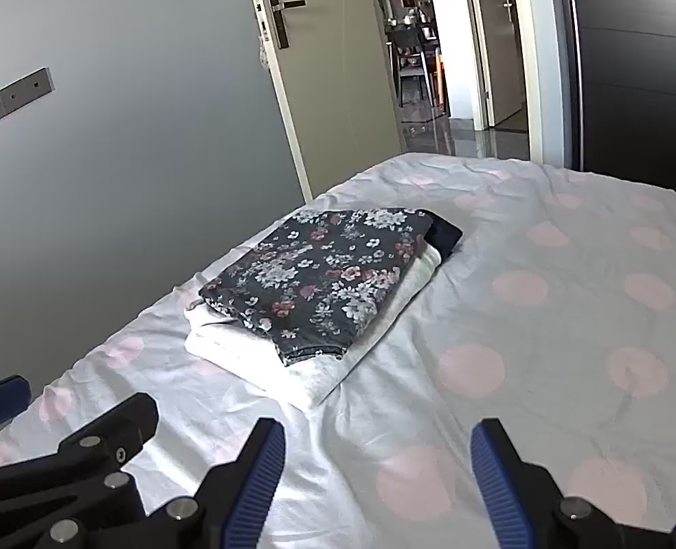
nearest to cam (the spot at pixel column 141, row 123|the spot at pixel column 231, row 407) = spot at pixel column 231, row 407
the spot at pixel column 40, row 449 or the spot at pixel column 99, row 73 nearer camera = spot at pixel column 40, row 449
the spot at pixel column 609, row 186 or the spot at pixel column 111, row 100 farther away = spot at pixel column 111, row 100
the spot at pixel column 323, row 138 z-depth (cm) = 188.0
